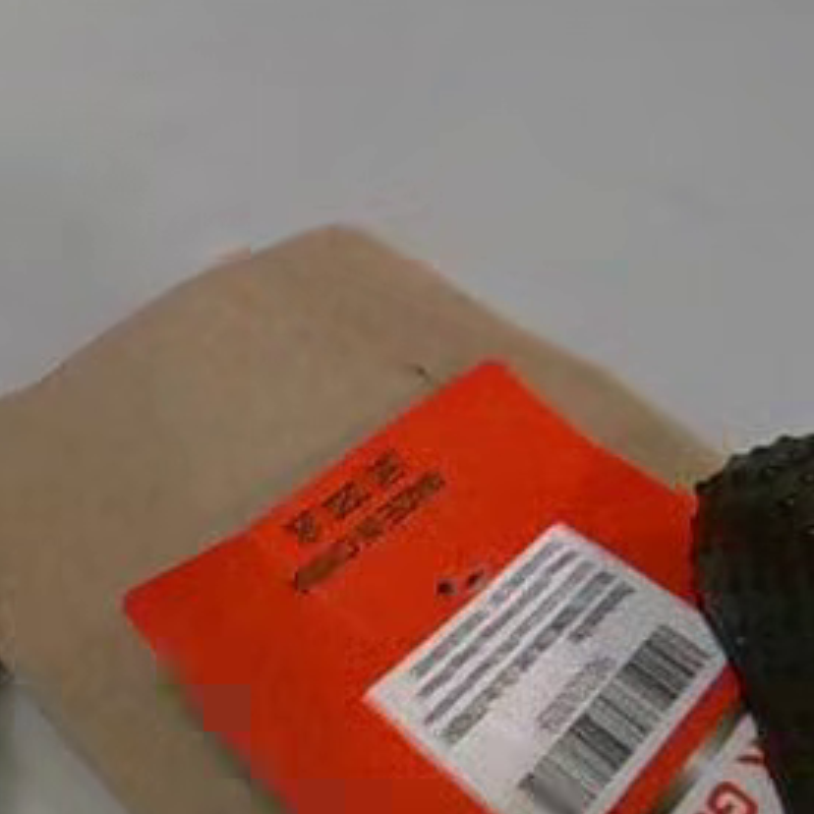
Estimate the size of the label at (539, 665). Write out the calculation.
Actual size ≈ 2.0 cm
Edge pixels: (469, 604), (647, 759)
Size in pixels = √((647 − 469)² + (759 − 604)²) = 236 px
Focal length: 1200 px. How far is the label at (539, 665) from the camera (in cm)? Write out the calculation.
Depth = focal length × actual size ÷ size in pixels = 1200 × 2.0 ÷ 236 = 10.2 cm
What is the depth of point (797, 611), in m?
0.09
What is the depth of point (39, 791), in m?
0.10
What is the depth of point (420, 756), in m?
0.09
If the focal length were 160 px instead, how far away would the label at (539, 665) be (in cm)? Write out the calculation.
Depth = focal length × actual size ÷ size in pixels = 160 × 2.0 ÷ 236 = 1.4 cm
